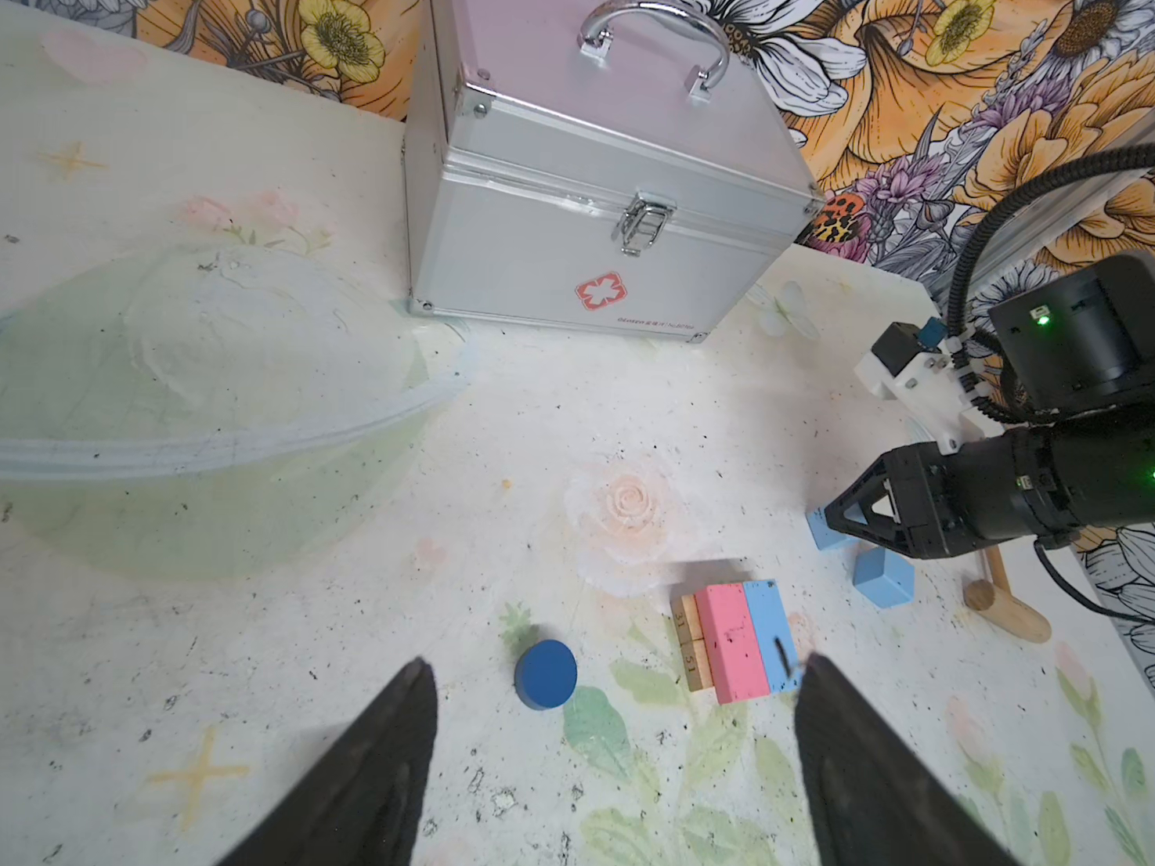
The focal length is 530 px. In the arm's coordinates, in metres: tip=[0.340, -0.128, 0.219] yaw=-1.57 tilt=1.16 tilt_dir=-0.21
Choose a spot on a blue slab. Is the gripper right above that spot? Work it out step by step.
Blue slab: pixel (771, 625)
Spot straight below the gripper: (421, 772)
Gap right in the image ~ 0.193 m
Gap up in the image ~ 0.072 m
Image right, in the arm's axes = (cos(yaw), sin(yaw)) = (cos(-1.57), sin(-1.57)) = (0.001, -1.000)
Image up, in the arm's axes = (-sin(yaw), cos(yaw)) = (1.000, 0.001)
Move = gap right * image right + gap up * image up = 0.193 * (0.001, -1.000) + 0.072 * (1.000, 0.001) = (0.072, -0.193) m
Goal = tip + move = (0.340, -0.128) + (0.072, -0.193) = (0.412, -0.321) m
Length of the move = sqrt(0.072**2 + (-0.193)**2) = 0.206 m
Lined up (within 0.02 m)? 0.206 >= 0.02, so no
